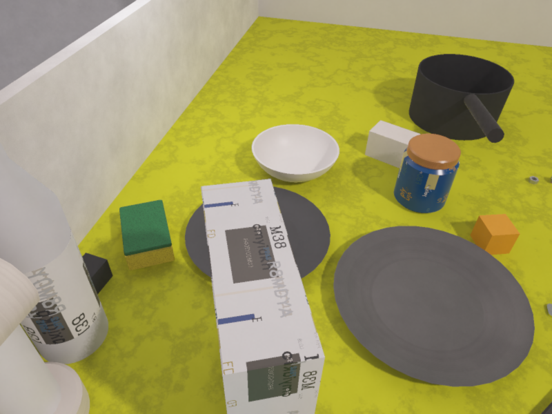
Query: what depth is the box near (x=259, y=303) at
Result: The camera is 273 mm from the box near (x=259, y=303).
Query: What's the distance to the jar near (x=427, y=172) from the camera position?
Result: Its depth is about 613 mm.
Query: What's the distance to the block near (x=388, y=143) from the camera position?
Result: Somewhere near 735 mm.
Query: How far into the scene is the cube near (x=495, y=234), counting from the camera?
Result: It's about 581 mm away.
Query: is the spot at pixel (x=343, y=0) nearer to camera compared to the spot at pixel (x=303, y=164)
True or false?
Result: False
Query: Depth estimate for the spot at pixel (x=89, y=116), please.
Result: Roughly 579 mm from the viewpoint.
Query: How far is the box near (x=259, y=303) to the block near (x=388, y=143)?
Result: I get 529 mm.
Query: I want to know how far the spot at pixel (x=515, y=94) is from the camera.
Result: Roughly 961 mm.
